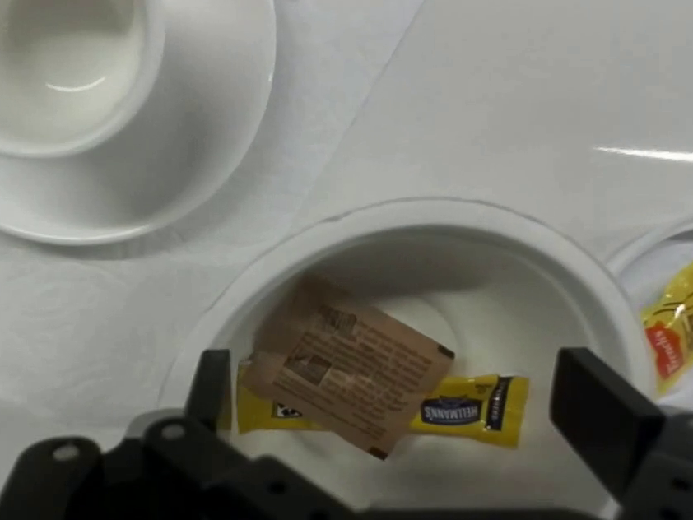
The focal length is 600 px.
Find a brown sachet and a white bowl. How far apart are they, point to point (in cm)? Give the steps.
Brown sachet: pixel (360, 364), depth ≈ 21.7 cm
White bowl: pixel (512, 274), depth ≈ 20.0 cm
Difference in the image plane ≈ 5.8 cm
Depth difference = 21.7 − 20.0 = 1.7 cm
Total distance = √(difference in the image plane² + depth difference²) = √(5.8² + 1.7²) = 6.0 cm
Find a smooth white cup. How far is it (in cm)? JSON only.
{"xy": [31, 88], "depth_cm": 17.9}
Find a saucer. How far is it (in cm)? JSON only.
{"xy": [196, 133], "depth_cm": 19.0}
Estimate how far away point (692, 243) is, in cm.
22.5
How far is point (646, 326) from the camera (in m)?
0.225
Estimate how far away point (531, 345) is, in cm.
22.0
